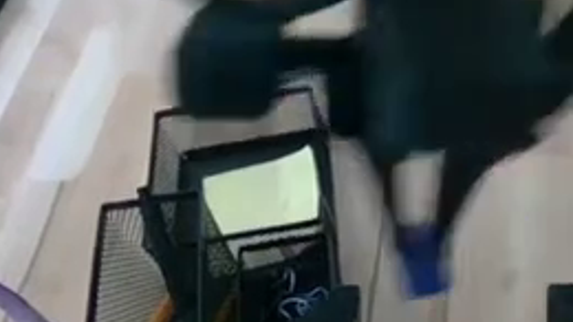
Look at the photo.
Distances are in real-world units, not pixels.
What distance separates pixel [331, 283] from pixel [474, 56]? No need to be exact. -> 23 centimeters.
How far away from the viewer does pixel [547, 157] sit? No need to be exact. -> 44 centimeters.
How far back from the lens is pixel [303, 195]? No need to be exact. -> 47 centimeters.
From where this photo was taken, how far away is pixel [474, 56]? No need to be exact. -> 19 centimeters.
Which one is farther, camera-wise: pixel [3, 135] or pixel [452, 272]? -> Pixel [3, 135].
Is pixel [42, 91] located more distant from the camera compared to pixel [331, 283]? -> Yes.
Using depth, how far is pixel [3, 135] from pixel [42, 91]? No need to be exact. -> 5 centimeters.
